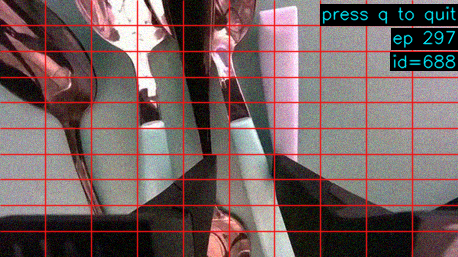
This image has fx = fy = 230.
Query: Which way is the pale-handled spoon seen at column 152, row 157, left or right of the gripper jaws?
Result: Left.
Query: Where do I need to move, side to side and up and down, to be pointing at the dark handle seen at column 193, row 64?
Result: 2.5 centimeters to the left / 4.7 centimeters up.
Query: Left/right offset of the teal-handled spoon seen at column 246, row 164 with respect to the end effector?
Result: 0.2 centimeters to the left.
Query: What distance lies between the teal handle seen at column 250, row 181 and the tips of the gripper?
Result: Approx. 0.7 centimeters.
